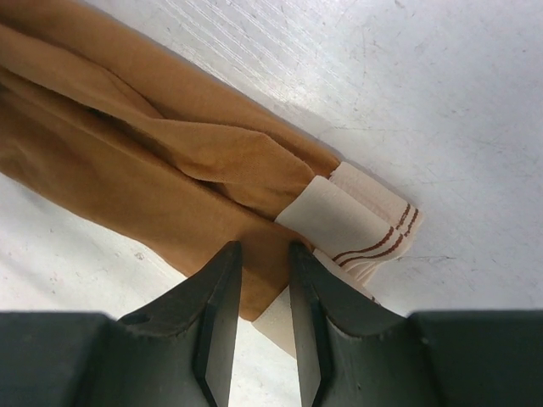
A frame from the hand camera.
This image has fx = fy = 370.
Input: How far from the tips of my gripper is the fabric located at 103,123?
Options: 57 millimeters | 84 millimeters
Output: 84 millimeters
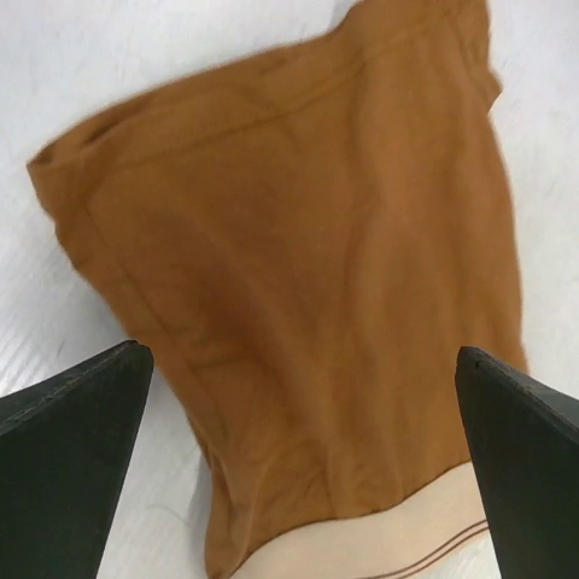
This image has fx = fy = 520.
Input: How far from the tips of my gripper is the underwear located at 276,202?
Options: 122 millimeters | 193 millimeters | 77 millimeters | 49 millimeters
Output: 77 millimeters
